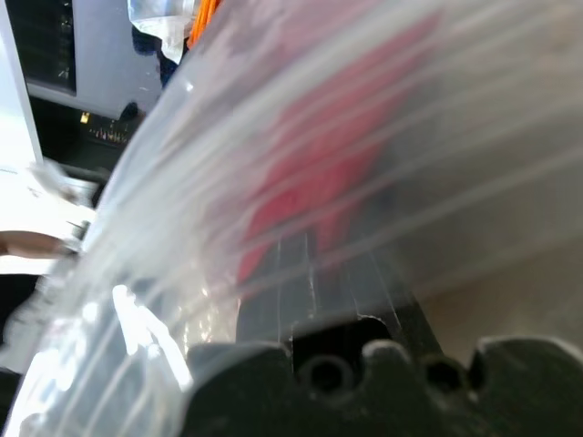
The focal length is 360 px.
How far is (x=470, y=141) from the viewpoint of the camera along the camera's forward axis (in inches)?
5.19

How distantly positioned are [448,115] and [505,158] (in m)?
0.053

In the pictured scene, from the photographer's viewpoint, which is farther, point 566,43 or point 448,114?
point 448,114

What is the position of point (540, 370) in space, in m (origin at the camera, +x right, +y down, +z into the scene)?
(0.044, 0.026, 0.061)

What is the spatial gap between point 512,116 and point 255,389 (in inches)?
3.61

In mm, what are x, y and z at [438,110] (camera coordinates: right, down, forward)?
(65, -46, 154)

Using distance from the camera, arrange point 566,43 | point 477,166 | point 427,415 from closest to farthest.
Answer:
point 427,415 → point 566,43 → point 477,166

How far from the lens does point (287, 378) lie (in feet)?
0.210

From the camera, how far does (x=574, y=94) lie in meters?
0.083

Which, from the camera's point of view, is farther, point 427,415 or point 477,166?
point 477,166

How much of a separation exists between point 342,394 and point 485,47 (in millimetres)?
163

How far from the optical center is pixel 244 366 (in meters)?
0.064

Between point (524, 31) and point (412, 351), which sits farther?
point (524, 31)

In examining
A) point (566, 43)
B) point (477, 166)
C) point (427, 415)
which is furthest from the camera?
point (477, 166)

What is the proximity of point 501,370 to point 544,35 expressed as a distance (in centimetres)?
9.5

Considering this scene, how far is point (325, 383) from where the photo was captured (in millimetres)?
69

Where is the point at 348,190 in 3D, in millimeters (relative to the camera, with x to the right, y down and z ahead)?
(19, -8, 112)

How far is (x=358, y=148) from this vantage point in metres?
0.122

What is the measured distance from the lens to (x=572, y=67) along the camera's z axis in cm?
8.5

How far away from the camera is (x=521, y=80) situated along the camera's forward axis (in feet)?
0.330

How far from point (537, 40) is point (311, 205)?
0.084 metres

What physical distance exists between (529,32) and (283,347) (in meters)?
0.166

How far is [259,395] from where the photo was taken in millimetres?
60
